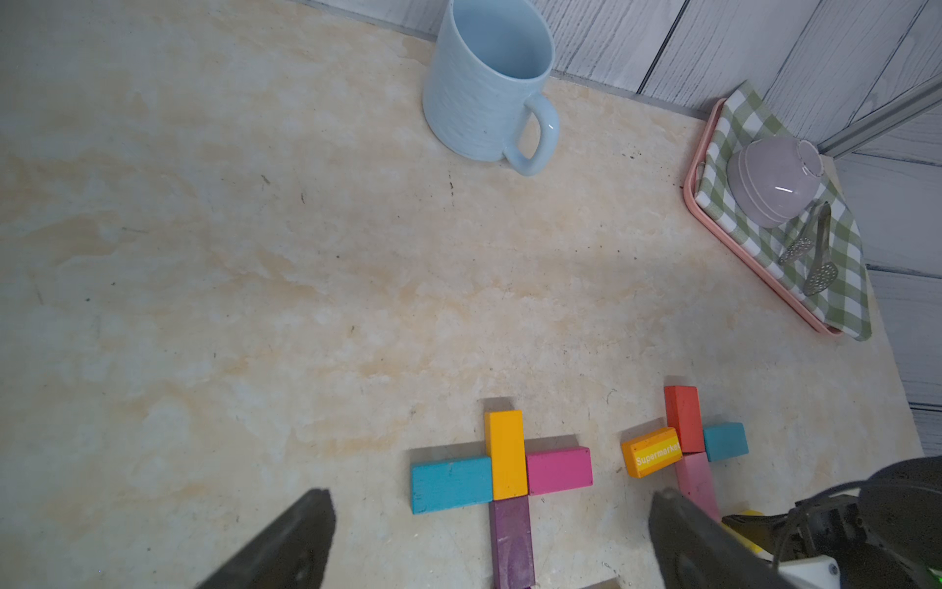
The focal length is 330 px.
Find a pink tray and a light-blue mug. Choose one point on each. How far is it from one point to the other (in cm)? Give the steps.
Pink tray: at (698, 213), depth ≈ 40.7 cm
Light-blue mug: at (495, 52), depth ≈ 30.5 cm
Offset in the image plane ≈ 27.9 cm
Depth offset = 40.7 - 30.5 = 10.2 cm
Distance = sqrt(offset in the image plane^2 + depth offset^2) = sqrt(27.9^2 + 10.2^2) = 29.7 cm
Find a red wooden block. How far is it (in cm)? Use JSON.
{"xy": [682, 399], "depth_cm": 32.8}
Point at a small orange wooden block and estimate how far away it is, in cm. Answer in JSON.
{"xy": [652, 450], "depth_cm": 30.2}
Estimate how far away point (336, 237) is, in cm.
26.4
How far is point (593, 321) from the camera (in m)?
0.331
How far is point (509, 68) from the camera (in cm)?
30.8
